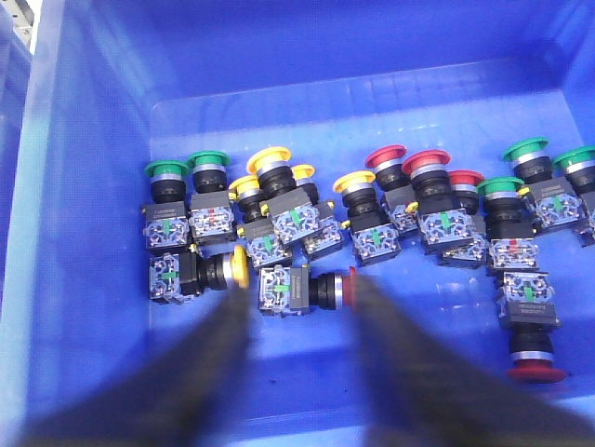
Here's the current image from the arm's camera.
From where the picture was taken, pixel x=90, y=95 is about 316 millimeters away.
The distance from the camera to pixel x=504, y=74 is 452 millimeters.
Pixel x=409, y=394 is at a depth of 63 millimeters.
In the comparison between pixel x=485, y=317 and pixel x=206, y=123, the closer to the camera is pixel x=485, y=317.
